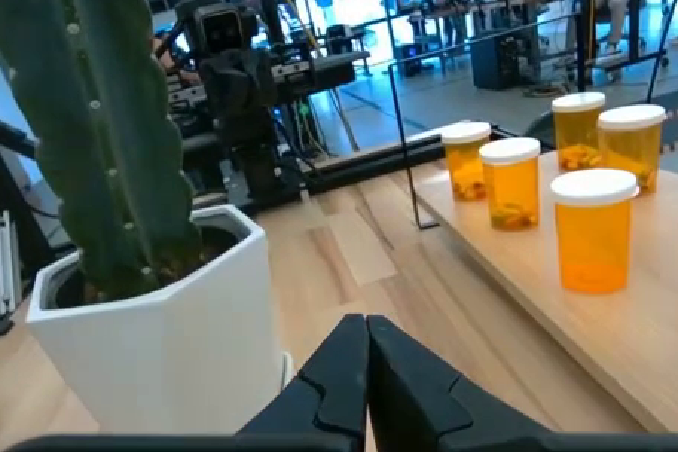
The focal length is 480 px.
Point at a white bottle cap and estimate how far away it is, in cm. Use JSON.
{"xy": [510, 150], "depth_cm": 36.9}
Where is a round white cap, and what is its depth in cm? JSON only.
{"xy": [592, 186], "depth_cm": 27.7}
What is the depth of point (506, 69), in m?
3.507
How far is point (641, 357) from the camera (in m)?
0.241
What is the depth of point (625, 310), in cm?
27.6
